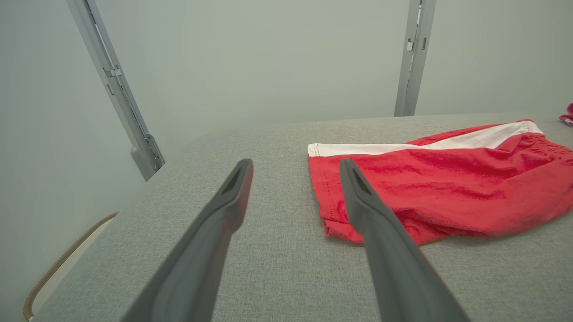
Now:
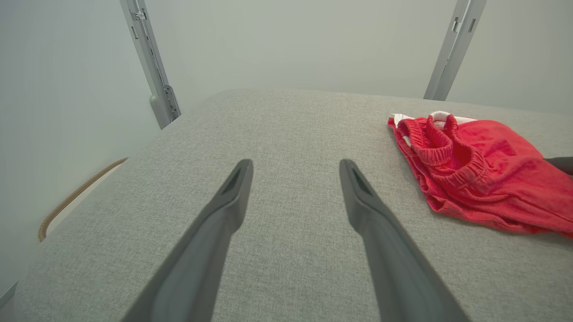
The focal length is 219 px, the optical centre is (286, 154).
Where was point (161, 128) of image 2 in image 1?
[145, 179]
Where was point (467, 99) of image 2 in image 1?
[433, 108]
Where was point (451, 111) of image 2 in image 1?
[418, 125]
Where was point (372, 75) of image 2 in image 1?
[343, 100]
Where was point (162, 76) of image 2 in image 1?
[142, 126]
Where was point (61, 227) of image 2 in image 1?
[49, 303]
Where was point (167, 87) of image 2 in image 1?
[148, 136]
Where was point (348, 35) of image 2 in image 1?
[314, 67]
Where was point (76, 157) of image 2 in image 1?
[59, 222]
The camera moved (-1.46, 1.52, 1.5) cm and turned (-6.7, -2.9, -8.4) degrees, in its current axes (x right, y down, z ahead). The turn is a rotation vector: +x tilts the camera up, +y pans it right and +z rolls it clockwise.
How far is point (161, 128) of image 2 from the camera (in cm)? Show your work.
In image 1: (145, 179)
Lens distortion: small
With the camera's turn undone = (145, 179) rotated by (6.7, 2.9, 8.4) degrees = (160, 134)
Shift in y = 134 - 128 = 6 px, too small to triangulate
Estimated depth ≈ 84.0 cm
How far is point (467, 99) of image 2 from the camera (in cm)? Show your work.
In image 1: (433, 108)
Lens distortion: small
With the camera's turn undone = (433, 108) rotated by (6.7, 2.9, 8.4) degrees = (461, 103)
Shift in x = 461 - 467 = -6 px, too small to triangulate
Estimated depth ≈ 71.2 cm
